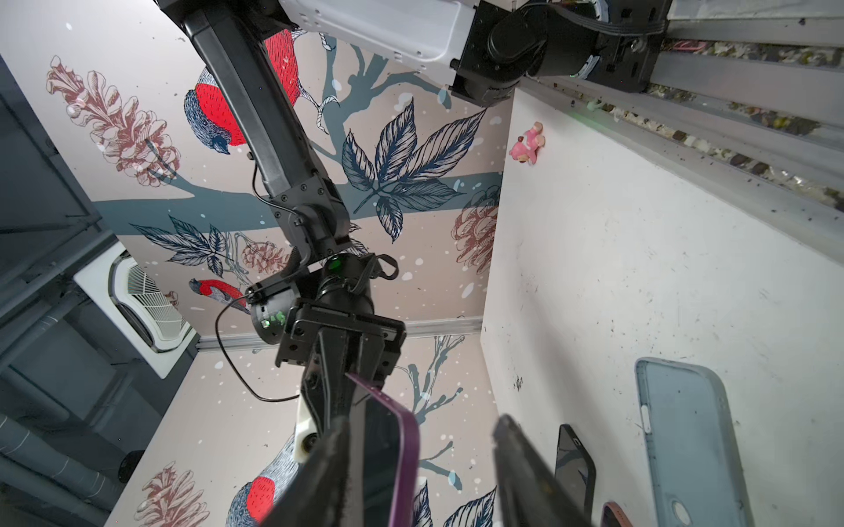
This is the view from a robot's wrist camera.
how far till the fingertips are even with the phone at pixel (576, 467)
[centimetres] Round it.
17cm
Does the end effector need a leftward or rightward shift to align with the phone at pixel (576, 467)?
right
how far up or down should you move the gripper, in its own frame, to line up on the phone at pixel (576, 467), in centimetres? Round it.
33cm down
